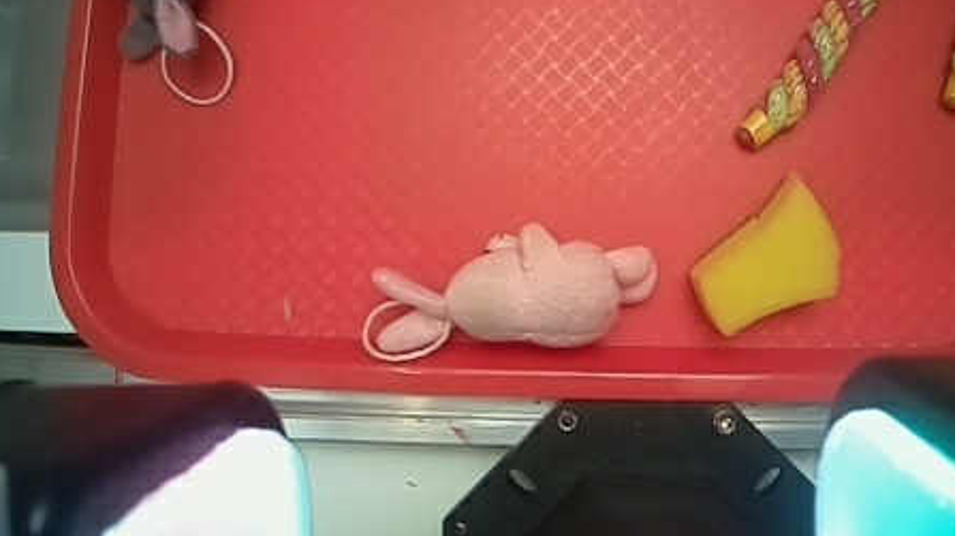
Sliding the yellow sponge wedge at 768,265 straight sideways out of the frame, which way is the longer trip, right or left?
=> left
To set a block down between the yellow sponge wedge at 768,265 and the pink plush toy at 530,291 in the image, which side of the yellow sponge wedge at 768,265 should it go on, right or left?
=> left
